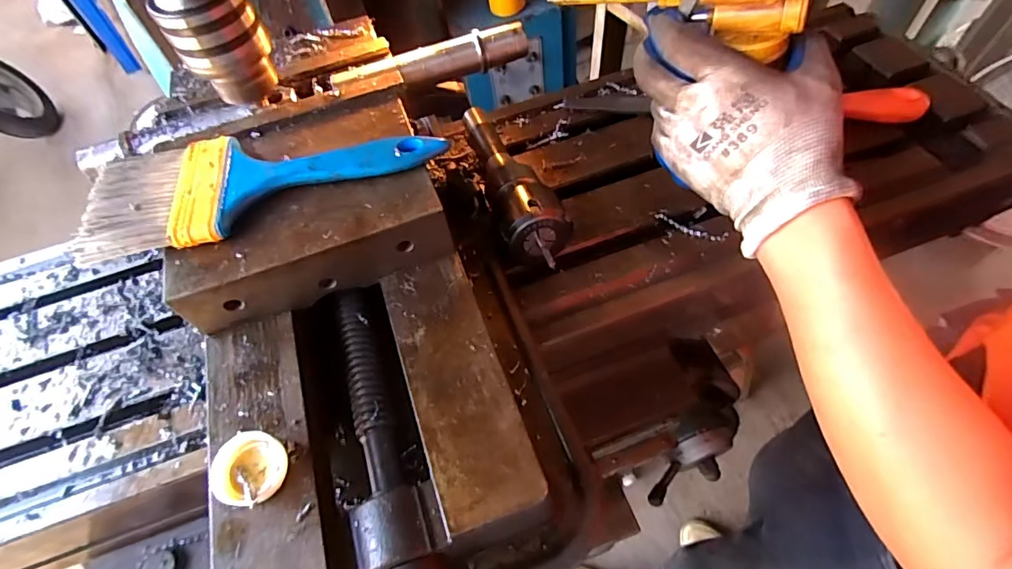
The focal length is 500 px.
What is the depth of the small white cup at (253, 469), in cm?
23.7
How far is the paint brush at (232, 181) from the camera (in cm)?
28.6
